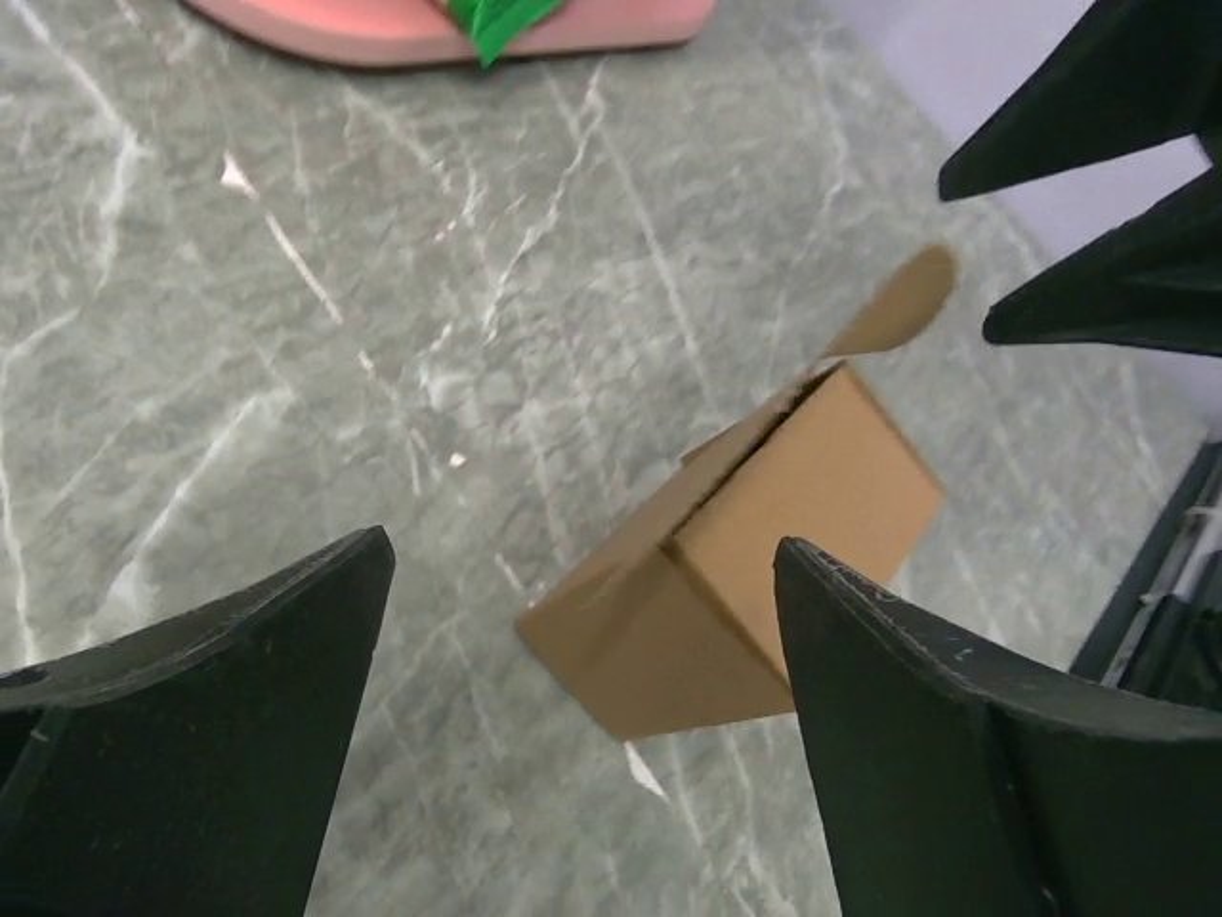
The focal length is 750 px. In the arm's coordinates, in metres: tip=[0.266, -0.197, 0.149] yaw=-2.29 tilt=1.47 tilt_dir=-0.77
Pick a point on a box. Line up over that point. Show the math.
Box: at (659, 635)
Going straight down, the gripper lands at: (431, 716)
Offset right in the image ≈ 0.050 m
Offset up in the image ≈ 0.012 m
Image right, in the arm's axes = (cos(yaw), sin(yaw)) = (cos(-2.29), sin(-2.29)) = (-0.659, -0.752)
Image up, in the arm's axes = (-sin(yaw), cos(yaw)) = (0.752, -0.659)
Move = offset right · image right + offset up · image up = 0.050 · (-0.659, -0.752) + 0.012 · (0.752, -0.659) = (-0.024, -0.046) m
New position = tip + move = (0.266, -0.197) + (-0.024, -0.046) = (0.242, -0.243) m
Distance to move = √((-0.024)² + (-0.046)²) = 0.052 m
Lined up before moving (within 0.02 m)? 0.052 ≥ 0.02, so no
